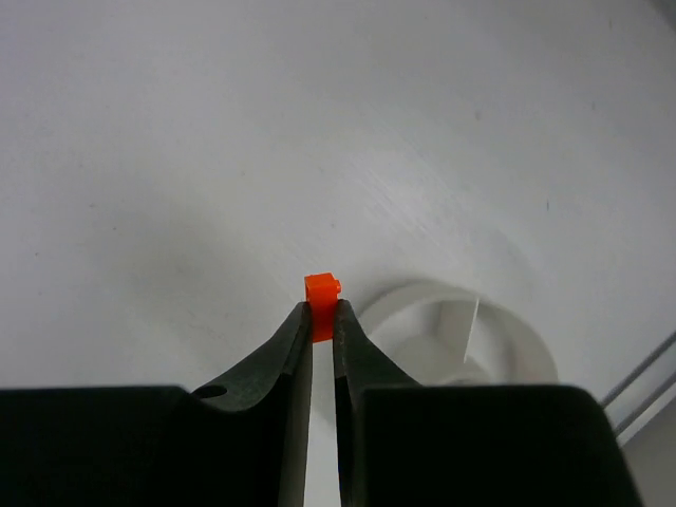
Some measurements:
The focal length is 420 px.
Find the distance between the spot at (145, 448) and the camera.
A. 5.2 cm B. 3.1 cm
B
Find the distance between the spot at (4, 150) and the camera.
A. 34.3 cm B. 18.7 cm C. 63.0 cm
A
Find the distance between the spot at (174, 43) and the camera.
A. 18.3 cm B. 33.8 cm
B
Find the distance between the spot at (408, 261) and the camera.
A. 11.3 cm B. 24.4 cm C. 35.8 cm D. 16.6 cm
C
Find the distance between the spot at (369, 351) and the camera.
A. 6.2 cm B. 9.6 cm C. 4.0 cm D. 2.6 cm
B
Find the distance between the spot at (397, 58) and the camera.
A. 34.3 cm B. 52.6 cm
A
